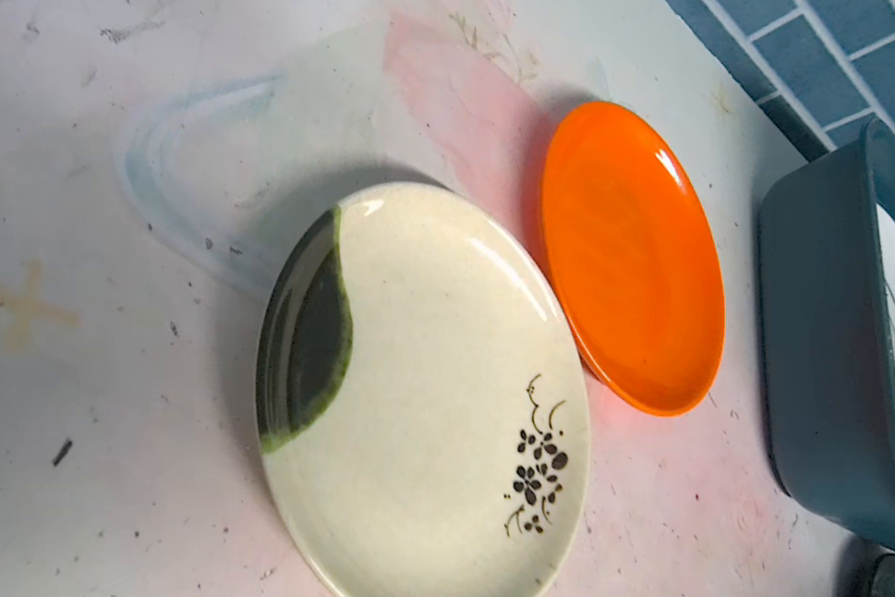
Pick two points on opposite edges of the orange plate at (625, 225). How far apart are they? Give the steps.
Actual size ≈ 15.1 cm
Edges: (571, 112), (694, 406)
Apparent size = sqrt((694 - 571)^2 + (406 - 112)^2) = 319 px
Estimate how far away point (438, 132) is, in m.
0.269
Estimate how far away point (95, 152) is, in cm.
18.3
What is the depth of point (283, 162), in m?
0.220
